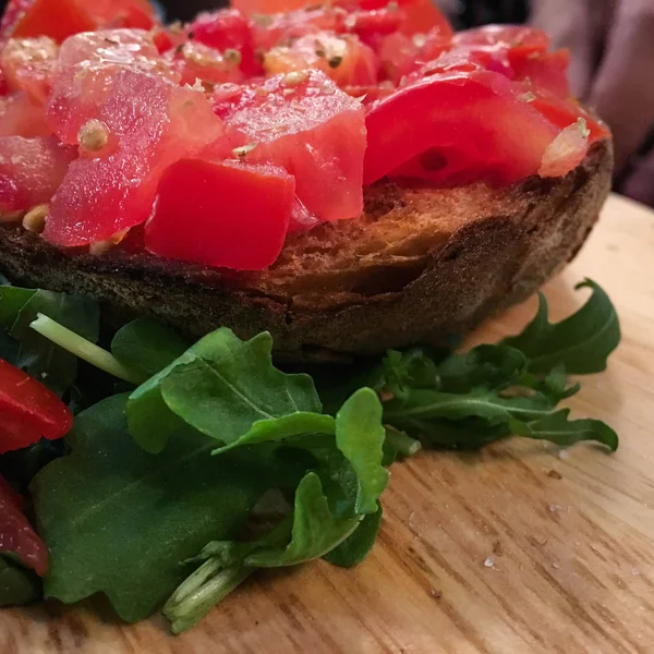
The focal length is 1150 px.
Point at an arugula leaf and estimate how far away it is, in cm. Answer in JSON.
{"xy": [138, 509], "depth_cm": 16.2}
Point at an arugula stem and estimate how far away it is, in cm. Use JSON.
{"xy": [84, 349], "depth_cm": 17.2}
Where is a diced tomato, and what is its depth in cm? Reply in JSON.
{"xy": [456, 132], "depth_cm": 17.8}
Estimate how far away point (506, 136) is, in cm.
18.1
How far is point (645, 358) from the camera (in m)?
0.211
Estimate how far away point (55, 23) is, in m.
0.221
